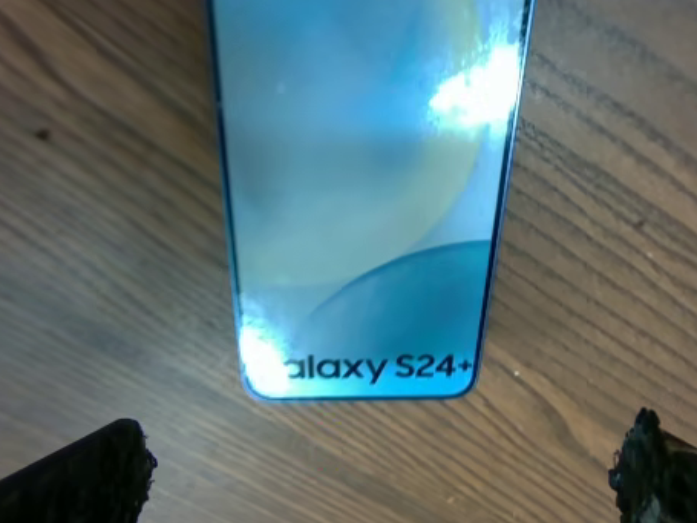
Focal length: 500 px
Q1. How far off is the phone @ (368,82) from the fingertips in each gripper direction in centimeters?
A1. left: 0, up: 6, forward: 6

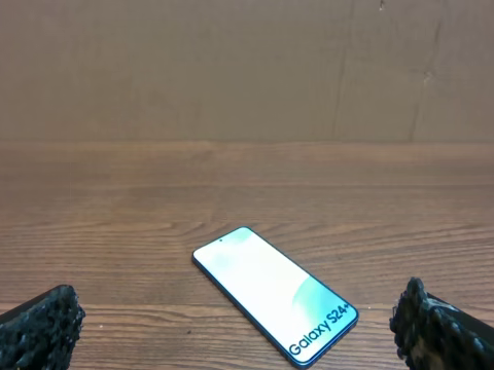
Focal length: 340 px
Q2. How far off is the phone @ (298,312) from the fingertips in each gripper direction in centimeters?
A2. right: 5, down: 15, forward: 13

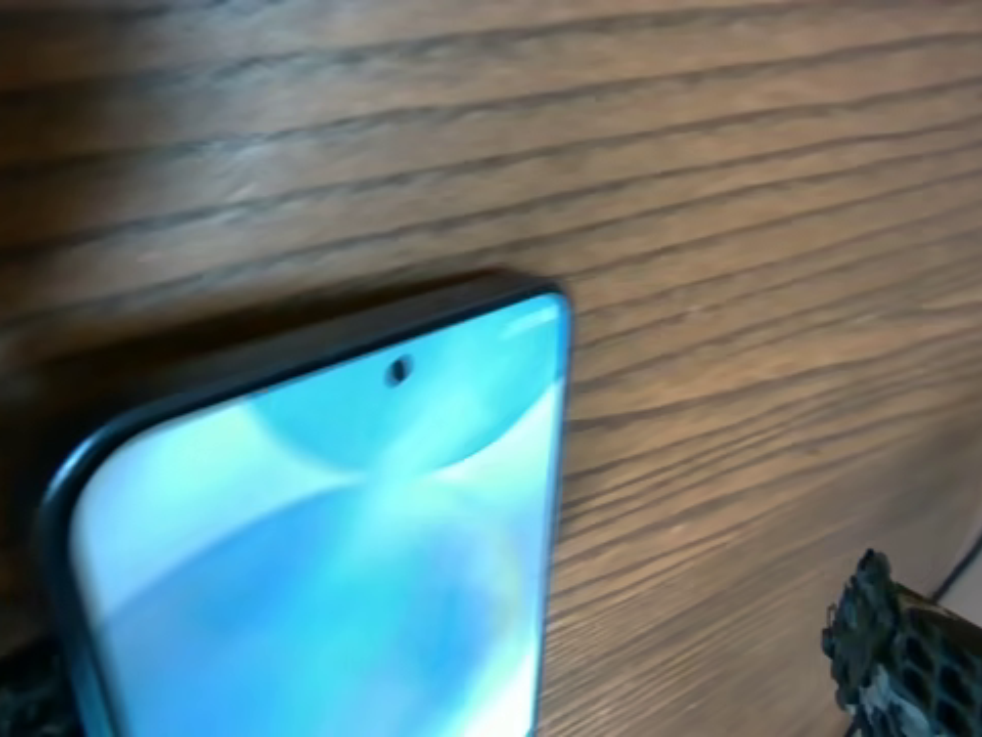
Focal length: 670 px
Q3. How far off is the phone from the fingertips in each gripper direction in centimeters?
A3. left: 3, up: 2, back: 0

